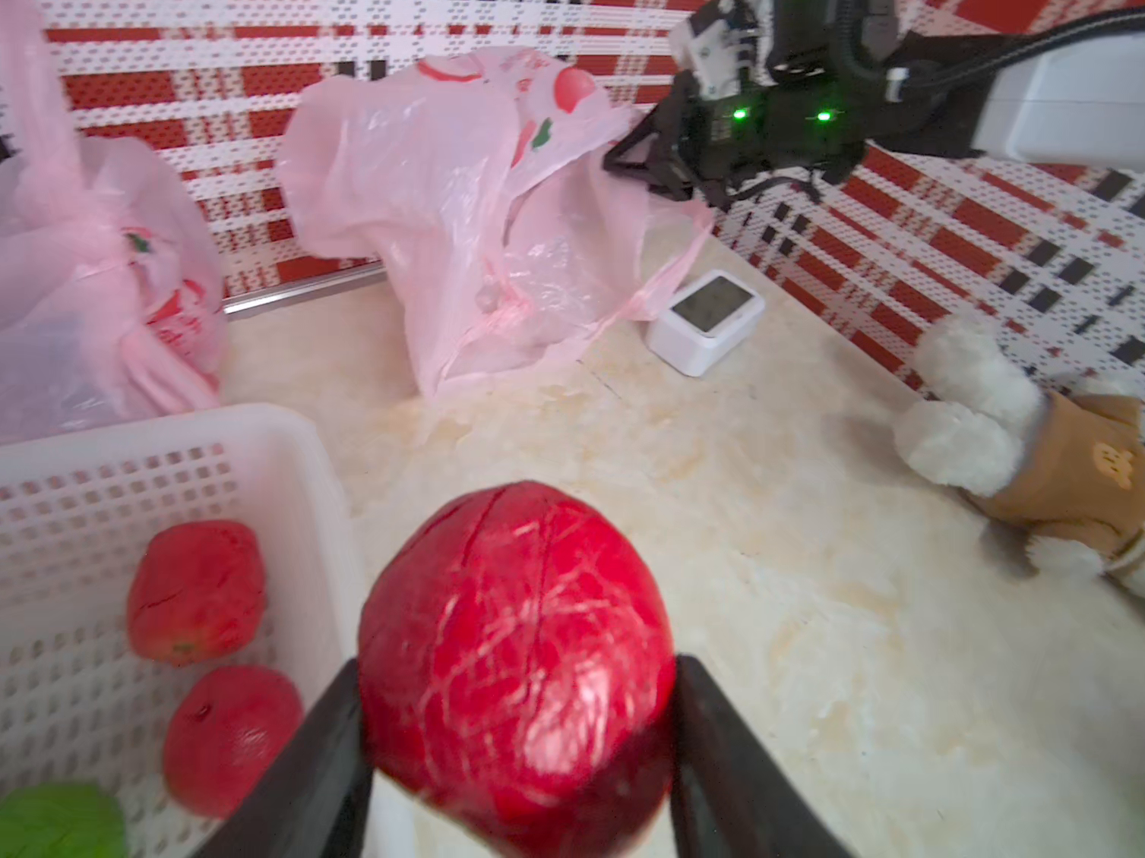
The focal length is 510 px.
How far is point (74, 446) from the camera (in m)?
0.262
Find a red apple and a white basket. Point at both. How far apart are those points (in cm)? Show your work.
Red apple: at (508, 594), depth ≈ 7.6 cm
White basket: at (56, 453), depth ≈ 25.9 cm
Difference in the image plane ≈ 23.2 cm
Depth difference = 25.9 - 7.6 = 18.3 cm
Distance = √(difference in the image plane² + depth difference²) = √(23.2² + 18.3²) = 29.5 cm
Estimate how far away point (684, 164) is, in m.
0.411
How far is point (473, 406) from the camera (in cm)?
47.2
